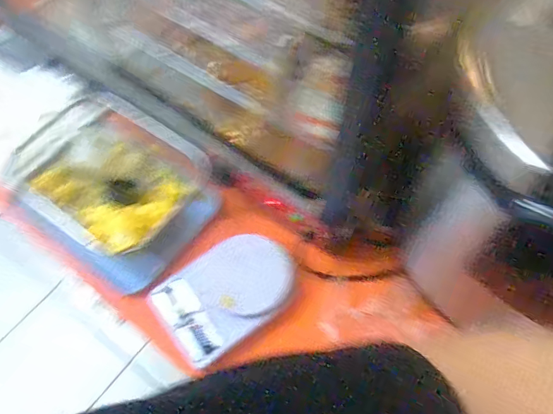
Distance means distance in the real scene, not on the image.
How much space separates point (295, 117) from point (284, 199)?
0.118 m

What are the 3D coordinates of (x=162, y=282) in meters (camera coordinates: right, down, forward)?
(-0.162, 0.108, 0.632)

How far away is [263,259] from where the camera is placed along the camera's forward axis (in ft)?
2.110

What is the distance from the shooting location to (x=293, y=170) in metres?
0.629

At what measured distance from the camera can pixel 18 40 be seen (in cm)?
79.3

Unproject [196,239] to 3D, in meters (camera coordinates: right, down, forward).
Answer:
(-0.118, 0.048, 0.654)

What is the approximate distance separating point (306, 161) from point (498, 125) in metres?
0.295

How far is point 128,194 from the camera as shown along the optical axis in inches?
27.42

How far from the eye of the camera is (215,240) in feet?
2.140

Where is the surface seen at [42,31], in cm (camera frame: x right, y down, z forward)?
(-45.2, -33.8, 85.6)

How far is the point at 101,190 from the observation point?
0.690 metres

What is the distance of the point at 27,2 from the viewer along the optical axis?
78.3 cm

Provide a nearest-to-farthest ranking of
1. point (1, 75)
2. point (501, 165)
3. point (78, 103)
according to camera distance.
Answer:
point (501, 165), point (78, 103), point (1, 75)

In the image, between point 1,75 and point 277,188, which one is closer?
point 277,188

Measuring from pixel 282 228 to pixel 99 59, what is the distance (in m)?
0.396

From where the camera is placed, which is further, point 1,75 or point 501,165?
point 1,75

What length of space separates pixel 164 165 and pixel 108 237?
15.4cm

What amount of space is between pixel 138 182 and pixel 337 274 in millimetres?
339

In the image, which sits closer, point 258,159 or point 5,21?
point 258,159

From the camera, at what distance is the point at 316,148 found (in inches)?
24.07

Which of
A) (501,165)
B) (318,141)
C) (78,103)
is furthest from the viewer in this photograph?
(78,103)

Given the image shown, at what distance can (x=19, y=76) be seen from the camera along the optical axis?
0.829 meters

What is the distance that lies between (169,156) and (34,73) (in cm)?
37.4
